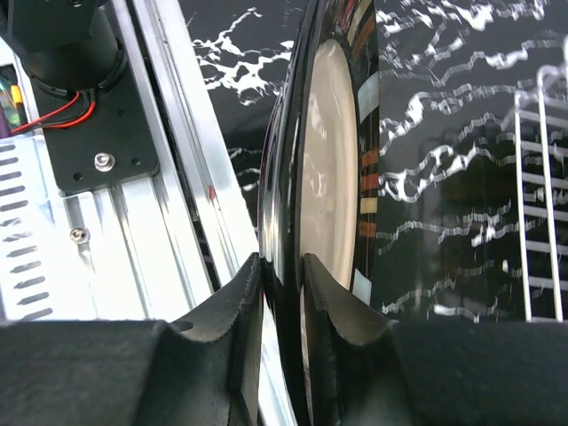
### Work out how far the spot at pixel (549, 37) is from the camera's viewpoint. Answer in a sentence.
The camera is separated from the spot at pixel (549, 37) by 36.5 cm.

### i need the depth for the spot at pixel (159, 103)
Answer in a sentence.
From where the picture was taken, the spot at pixel (159, 103) is about 27.5 cm away.

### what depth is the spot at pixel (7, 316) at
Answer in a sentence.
The spot at pixel (7, 316) appears at a camera distance of 22.4 cm.

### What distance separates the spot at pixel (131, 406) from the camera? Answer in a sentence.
The distance from the camera to the spot at pixel (131, 406) is 2.9 cm.

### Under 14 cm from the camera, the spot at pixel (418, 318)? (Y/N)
N

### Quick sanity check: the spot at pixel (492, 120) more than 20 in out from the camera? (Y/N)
N

